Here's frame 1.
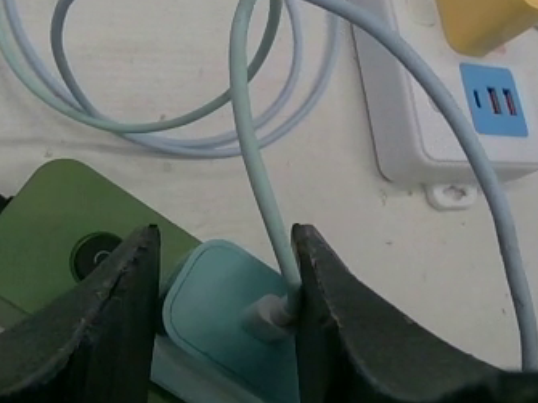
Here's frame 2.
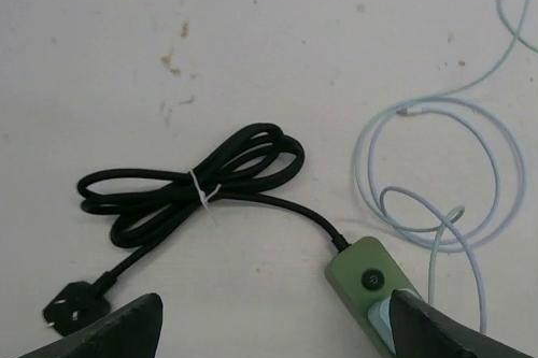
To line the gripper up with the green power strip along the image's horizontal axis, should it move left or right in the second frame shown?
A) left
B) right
B
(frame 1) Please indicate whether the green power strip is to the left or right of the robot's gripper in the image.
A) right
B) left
B
